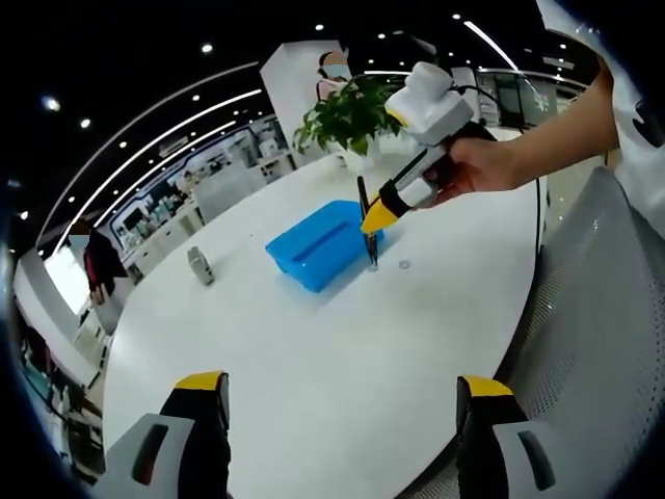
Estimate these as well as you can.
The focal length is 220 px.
**Point 246,335 is how far from point 217,166 in centimetres? Reply in plain English.**
approx 548 centimetres

**Point 173,239 is how far from point 434,117 in centimetres? Reply in plain English.**
approx 273 centimetres

**Point 313,89 is how far from point 411,366 in centimetres? Reply in plain English.**
approx 305 centimetres

**Is point 313,89 less than 100 centimetres out from the lens? (Y/N)**
N

**Distance of point 217,166 from the lens in centimetres? Reply in plain English.**
Depth: 419 centimetres.

**What is the depth value of point 246,335 in centimetres? Reply in plain English.**
About 28 centimetres.

**What's the camera's distance to point 434,117 in centimetres? Reply in plain English.**
15 centimetres or so.

**If I'm looking through this camera, how far away is point 173,239 in centimetres? Reply in plain English.**
194 centimetres.

